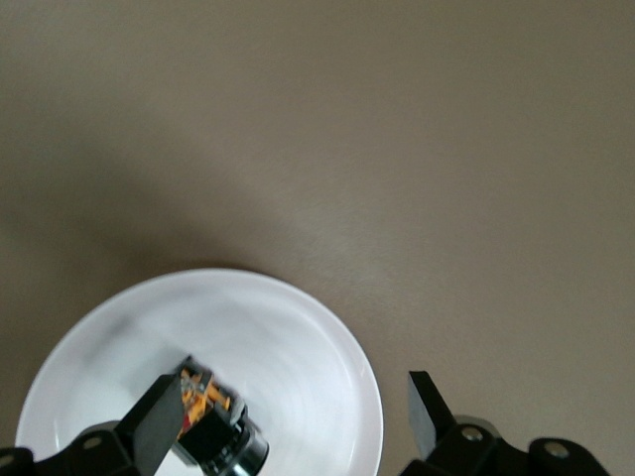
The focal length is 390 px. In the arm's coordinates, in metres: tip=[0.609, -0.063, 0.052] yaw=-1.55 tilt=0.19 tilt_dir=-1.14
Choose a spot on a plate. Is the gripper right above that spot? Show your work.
Plate: pixel (299, 347)
Going straight down, the gripper lands at: (283, 343)
Error right in the picture ≈ 0.009 m
Error up in the picture ≈ -0.002 m
Picture right, in the arm's axes = (cos(yaw), sin(yaw)) = (cos(-1.55), sin(-1.55)) = (0.021, -1.000)
Picture up, in the arm's axes = (-sin(yaw), cos(yaw)) = (1.000, 0.021)
Move = error right × picture right + error up × picture up = 0.009 × (0.021, -1.000) + (-0.002) × (1.000, 0.021) = (-0.002, -0.009) m
Target = tip + move = (0.609, -0.063) + (-0.002, -0.009) = (0.607, -0.072) m
Length of the move = √((-0.002)² + (-0.009)²) = 0.009 m
Lined up (within 0.02 m)? 0.009 < 0.02, so yes
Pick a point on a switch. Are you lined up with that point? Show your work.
Switch: pixel (211, 419)
Going straight down, the gripper lands at: (283, 343)
Error right in the picture ≈ -0.037 m
Error up in the picture ≈ -0.026 m
Picture right, in the arm's axes = (cos(yaw), sin(yaw)) = (cos(-1.55), sin(-1.55)) = (0.021, -1.000)
Picture up, in the arm's axes = (-sin(yaw), cos(yaw)) = (1.000, 0.021)
Move = error right × picture right + error up × picture up = -0.037 × (0.021, -1.000) + (-0.026) × (1.000, 0.021) = (-0.027, 0.036) m
Target = tip + move = (0.609, -0.063) + (-0.027, 0.036) = (0.582, -0.027) m
Length of the move = √((-0.027)² + 0.036²) = 0.045 m
Lined up (within 0.02 m)? 0.045 ≥ 0.02, so no
